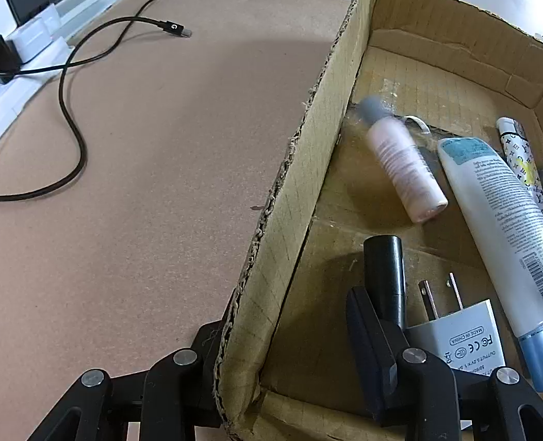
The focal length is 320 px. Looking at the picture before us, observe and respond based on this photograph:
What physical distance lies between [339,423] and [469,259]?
0.098 meters

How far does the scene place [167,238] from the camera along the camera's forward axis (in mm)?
147

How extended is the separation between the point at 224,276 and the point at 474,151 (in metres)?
0.142

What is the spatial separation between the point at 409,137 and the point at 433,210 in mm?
42

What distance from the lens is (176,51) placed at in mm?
217

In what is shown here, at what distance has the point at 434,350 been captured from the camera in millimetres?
94

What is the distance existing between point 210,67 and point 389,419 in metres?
0.224

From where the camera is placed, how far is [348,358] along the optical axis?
0.381ft

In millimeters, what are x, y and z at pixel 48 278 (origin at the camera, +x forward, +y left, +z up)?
(138, 121, -31)

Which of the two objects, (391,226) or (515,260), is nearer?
(515,260)

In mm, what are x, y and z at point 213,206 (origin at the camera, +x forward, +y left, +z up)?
(155, 29, 7)

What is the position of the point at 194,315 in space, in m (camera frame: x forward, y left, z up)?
(0.131, 0.034, -0.041)

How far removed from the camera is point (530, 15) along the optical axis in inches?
7.58

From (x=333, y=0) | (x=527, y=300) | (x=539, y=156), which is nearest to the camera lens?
(x=527, y=300)

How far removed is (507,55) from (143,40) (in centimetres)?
29.9

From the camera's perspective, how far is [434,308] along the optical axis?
12.2 centimetres

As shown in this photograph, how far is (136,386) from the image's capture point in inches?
2.75

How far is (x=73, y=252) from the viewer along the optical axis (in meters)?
0.144

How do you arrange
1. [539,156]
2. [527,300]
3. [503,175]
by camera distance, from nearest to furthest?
[527,300] < [503,175] < [539,156]

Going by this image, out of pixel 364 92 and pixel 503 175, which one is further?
pixel 364 92

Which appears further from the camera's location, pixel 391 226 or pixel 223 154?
pixel 223 154

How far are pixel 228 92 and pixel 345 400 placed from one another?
0.183m

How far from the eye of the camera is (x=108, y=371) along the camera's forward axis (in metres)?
0.119
